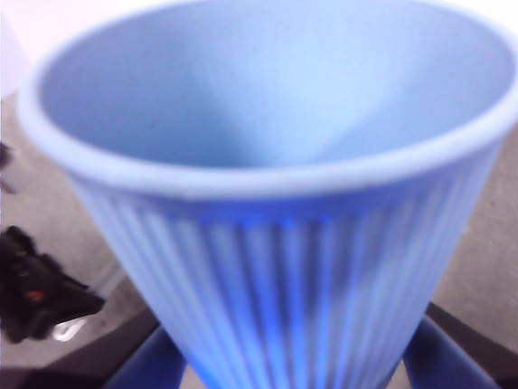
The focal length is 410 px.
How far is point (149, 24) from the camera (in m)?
0.10
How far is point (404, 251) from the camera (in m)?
0.06
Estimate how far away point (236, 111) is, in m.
0.12
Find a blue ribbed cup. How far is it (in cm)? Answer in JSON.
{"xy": [277, 162], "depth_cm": 12.8}
